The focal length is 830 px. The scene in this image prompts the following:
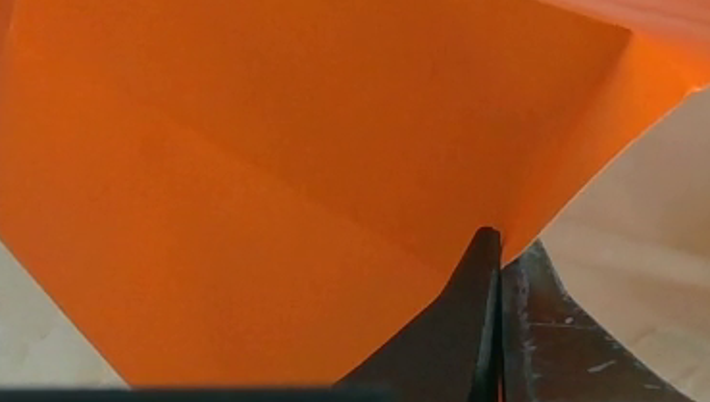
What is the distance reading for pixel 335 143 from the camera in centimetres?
18.3

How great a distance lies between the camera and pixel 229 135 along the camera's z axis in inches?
8.15

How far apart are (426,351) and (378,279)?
8.4 cm

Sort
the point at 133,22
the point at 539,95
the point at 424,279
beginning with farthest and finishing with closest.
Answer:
the point at 133,22, the point at 424,279, the point at 539,95

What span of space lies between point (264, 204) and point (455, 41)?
0.066 meters

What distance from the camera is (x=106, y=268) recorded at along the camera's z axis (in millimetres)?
250

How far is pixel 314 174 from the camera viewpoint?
7.40 inches

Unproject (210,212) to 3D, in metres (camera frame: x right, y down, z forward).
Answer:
(-0.034, 0.002, 0.215)

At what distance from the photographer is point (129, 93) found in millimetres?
237

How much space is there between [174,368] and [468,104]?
0.114m

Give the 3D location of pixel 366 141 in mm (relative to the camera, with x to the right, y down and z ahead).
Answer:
(3, -13, 176)

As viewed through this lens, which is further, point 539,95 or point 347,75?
point 347,75

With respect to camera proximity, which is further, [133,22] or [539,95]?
[133,22]

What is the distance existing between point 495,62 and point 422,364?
3.11 inches

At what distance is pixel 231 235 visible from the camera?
20.9 centimetres

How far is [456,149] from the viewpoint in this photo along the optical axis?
158 millimetres

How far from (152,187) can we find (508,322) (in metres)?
0.151

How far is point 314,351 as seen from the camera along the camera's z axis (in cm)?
18.9

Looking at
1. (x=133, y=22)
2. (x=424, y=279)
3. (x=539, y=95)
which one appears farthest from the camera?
(x=133, y=22)

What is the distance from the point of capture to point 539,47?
14.4 centimetres

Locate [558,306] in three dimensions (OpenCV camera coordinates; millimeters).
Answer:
(26, 13, 103)

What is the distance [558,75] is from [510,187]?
2.2 cm
